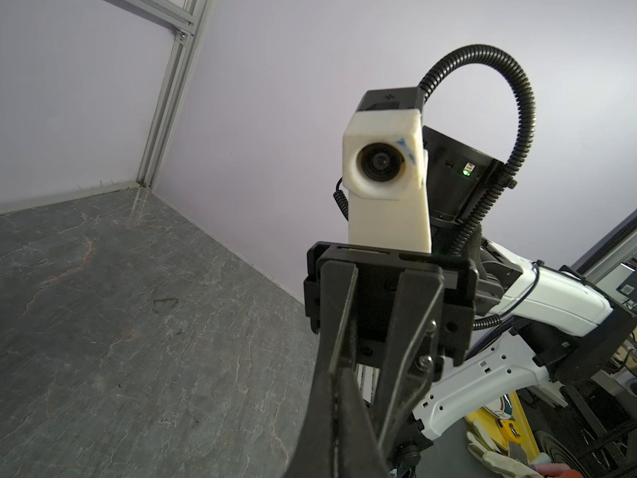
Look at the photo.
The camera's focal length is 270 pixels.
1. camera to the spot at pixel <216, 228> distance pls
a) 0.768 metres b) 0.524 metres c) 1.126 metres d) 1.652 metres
a
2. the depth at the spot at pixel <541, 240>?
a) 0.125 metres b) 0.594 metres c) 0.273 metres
b
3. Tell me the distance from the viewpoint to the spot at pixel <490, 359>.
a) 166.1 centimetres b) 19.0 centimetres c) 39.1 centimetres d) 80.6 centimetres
c
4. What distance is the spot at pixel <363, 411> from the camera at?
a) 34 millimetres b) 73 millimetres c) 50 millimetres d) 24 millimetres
b
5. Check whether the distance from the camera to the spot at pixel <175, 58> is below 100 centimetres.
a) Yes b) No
a
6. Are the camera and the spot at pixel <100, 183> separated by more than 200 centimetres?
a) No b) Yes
a
